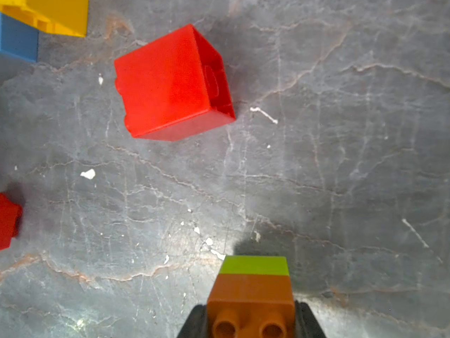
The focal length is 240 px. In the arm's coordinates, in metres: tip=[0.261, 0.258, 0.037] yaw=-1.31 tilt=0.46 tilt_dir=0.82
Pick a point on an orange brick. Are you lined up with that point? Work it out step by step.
Orange brick: at (251, 336)
Going straight down, the gripper lands at: (251, 316)
Error right in the picture ≈ 0.003 m
Error up in the picture ≈ 0.001 m
Picture right, in the arm's axes = (cos(yaw), sin(yaw)) = (cos(-1.31), sin(-1.31)) = (0.258, -0.966)
Picture up, in the arm's axes = (-sin(yaw), cos(yaw)) = (0.966, 0.258)
Move = error right × picture right + error up × picture up = 0.003 × (0.258, -0.966) + 0.001 × (0.966, 0.258) = (0.002, -0.003) m
Target = tip + move = (0.261, 0.258) + (0.002, -0.003) = (0.263, 0.255) m
Length of the move = √(0.002² + (-0.003)²) = 0.004 m
Lined up (within 0.02 m)? 0.004 < 0.02, so yes
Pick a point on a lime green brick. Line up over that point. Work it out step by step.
Lime green brick: at (255, 267)
Going straight down, the gripper lands at: (251, 316)
Error right in the picture ≈ -0.002 m
Error up in the picture ≈ 0.013 m
Picture right, in the arm's axes = (cos(yaw), sin(yaw)) = (cos(-1.31), sin(-1.31)) = (0.258, -0.966)
Picture up, in the arm's axes = (-sin(yaw), cos(yaw)) = (0.966, 0.258)
Move = error right × picture right + error up × picture up = -0.002 × (0.258, -0.966) + 0.013 × (0.966, 0.258) = (0.012, 0.005) m
Target = tip + move = (0.261, 0.258) + (0.012, 0.005) = (0.273, 0.263) m
Length of the move = √(0.012² + 0.005²) = 0.013 m
Already lined up (within 0.02 m)? 0.013 < 0.02, so yes
